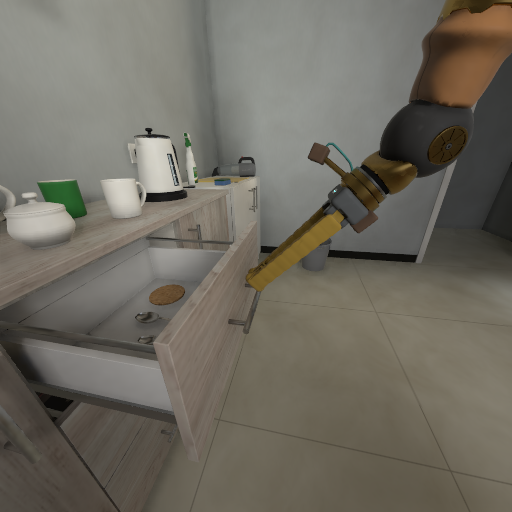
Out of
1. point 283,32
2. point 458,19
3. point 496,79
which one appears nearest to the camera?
point 458,19

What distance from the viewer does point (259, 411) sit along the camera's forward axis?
2.841ft

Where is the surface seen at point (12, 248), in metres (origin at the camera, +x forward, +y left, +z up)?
(0.384, 0.441, 0.014)

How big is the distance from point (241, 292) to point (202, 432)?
0.25m

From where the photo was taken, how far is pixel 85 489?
16.03 inches

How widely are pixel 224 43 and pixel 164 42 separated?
71.8 cm

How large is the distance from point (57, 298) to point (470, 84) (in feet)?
2.31

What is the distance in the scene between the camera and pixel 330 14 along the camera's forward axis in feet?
4.79

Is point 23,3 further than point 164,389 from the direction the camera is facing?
Yes

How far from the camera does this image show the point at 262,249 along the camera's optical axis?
2294 millimetres

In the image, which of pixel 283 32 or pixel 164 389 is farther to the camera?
pixel 283 32

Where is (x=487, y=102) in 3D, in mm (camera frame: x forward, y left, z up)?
(2372, -2595, 1720)

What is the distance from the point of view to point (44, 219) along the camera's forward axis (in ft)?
1.17

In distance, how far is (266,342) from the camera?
118.9 cm

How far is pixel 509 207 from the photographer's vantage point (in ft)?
8.30

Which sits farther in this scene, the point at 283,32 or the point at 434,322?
the point at 283,32

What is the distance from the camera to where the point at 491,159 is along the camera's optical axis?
8.432 ft

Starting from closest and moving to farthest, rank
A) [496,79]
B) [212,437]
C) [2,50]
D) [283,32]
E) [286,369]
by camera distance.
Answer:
[2,50], [212,437], [286,369], [283,32], [496,79]

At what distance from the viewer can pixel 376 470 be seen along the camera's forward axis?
2.288 ft

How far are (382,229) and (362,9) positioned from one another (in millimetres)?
1583

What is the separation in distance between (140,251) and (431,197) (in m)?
2.22

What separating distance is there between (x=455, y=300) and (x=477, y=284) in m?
0.40

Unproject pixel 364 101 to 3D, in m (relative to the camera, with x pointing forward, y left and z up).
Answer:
(1.618, -0.829, 1.181)
